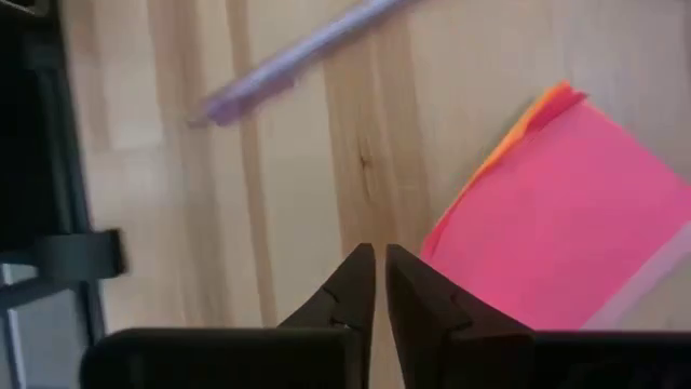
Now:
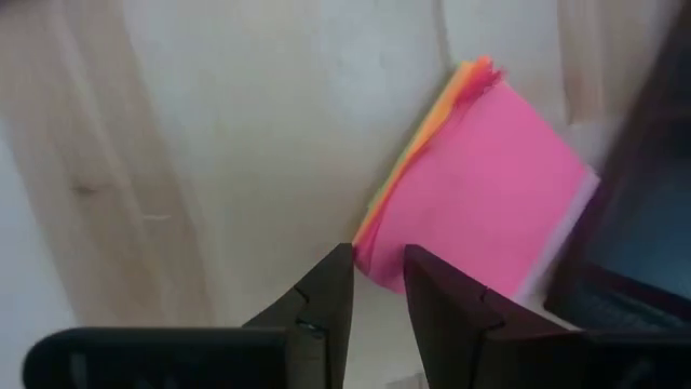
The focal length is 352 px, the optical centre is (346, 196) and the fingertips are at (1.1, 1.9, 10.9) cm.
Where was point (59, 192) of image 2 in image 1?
[351, 165]
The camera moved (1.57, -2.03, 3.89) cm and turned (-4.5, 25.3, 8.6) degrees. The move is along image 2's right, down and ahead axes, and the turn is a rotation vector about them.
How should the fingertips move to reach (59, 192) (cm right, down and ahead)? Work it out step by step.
Match in image 1: (351, 165)
Lens distortion: small
With the camera's turn undone = (351, 165) rotated by (4.5, -25.3, -8.6) degrees = (178, 144)
Parallax in x = 178 − 59 = 119 px
Pixels from centre = 178 − 346 = -168 px
Depth = (focal length × move right − pixels from centre × move ahead) / parallax = (352 × 1.57 − (-168) × 3.89) / 119 = (552.64 − (-653.52)) / 119 = 1206.16 / 119 = 10.1 cm
Right of the camera = (x − centre x) × depth / focal length = (59 − 346) × 10.1 / 352 = -8.2 cm
Down from the camera = (y − centre y) × depth / focal length = (192 − 196) × 10.1 / 352 = -0.1 cm
From the fingertips = (right, down, depth) − fingertips = (-8.2, -0.1, 10.1) − (1.1, 1.9, 10.9) = (-9.3, -2.0, -0.8) cm
Would closing now pinch that exact spot? no
